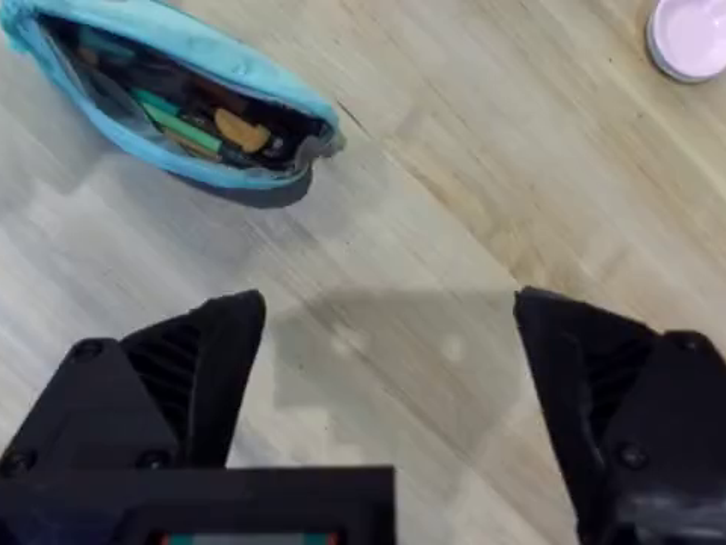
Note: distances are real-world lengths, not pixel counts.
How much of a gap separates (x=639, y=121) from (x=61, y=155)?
465 millimetres

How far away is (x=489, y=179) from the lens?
45.0 centimetres

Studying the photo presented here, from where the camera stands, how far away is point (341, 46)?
44.2 cm

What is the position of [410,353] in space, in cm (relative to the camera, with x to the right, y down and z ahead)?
(3.8, 6.5, 44.4)

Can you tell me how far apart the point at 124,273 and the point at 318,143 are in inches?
6.97

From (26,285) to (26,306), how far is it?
0.62 inches

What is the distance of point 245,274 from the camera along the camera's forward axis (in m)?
0.435

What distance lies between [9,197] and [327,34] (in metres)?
0.271

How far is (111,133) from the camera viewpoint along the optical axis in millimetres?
345

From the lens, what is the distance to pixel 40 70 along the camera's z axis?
1.393 feet

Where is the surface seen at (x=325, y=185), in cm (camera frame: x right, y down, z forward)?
(-2.9, -6.9, 44.0)

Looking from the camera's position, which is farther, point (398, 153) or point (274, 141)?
point (398, 153)

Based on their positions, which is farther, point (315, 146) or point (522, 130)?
point (522, 130)

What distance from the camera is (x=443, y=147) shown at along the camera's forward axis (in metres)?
0.447

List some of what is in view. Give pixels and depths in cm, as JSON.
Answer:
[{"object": "bag", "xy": [170, 112], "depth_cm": 39.9}]

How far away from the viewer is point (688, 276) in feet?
1.516

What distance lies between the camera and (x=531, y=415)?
1.477ft
